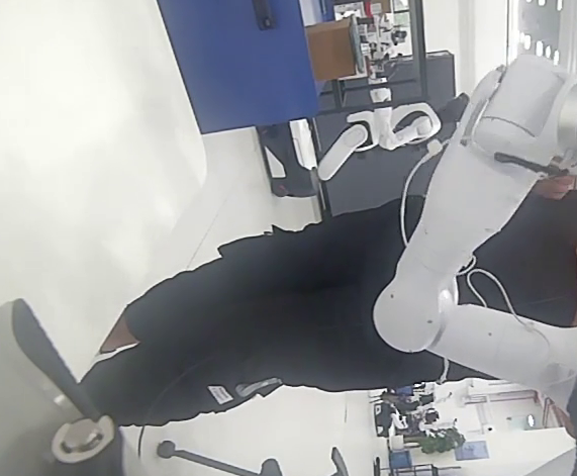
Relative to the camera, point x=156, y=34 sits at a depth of 0.62 metres.
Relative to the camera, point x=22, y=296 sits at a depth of 0.35 metres.
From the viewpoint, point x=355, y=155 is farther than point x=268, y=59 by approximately 3.06 metres.
